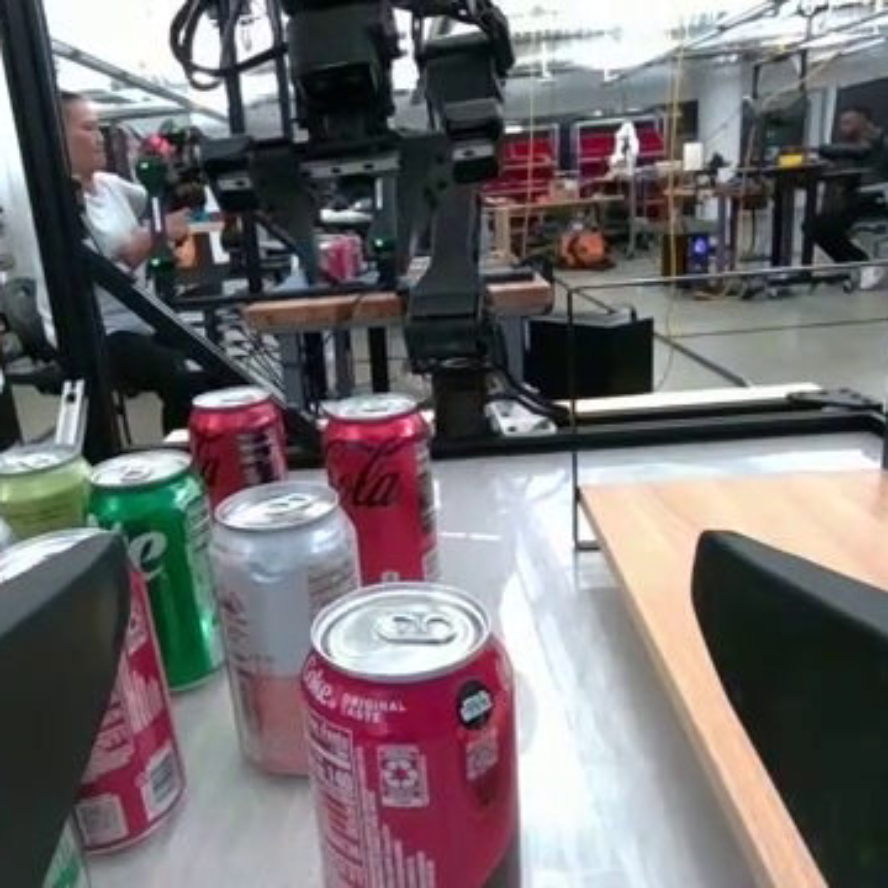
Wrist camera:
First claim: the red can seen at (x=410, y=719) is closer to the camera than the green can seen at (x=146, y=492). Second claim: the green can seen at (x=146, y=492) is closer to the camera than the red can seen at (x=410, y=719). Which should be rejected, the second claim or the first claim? The second claim
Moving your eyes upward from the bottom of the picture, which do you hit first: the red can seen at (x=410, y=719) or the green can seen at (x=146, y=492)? The red can
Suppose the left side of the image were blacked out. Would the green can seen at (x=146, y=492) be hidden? Yes
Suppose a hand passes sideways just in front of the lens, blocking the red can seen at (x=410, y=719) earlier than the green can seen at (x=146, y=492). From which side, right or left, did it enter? Right
